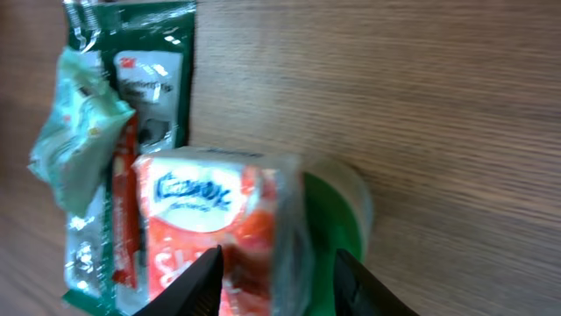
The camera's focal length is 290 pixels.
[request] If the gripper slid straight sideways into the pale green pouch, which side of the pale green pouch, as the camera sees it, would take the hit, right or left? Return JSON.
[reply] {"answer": "right"}
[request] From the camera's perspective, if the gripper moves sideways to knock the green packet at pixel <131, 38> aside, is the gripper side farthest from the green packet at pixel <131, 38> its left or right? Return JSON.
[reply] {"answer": "right"}
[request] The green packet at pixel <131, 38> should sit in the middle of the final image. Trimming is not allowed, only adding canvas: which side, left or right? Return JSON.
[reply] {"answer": "left"}
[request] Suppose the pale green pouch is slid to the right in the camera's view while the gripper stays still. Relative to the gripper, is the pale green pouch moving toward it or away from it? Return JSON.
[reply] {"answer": "toward it"}
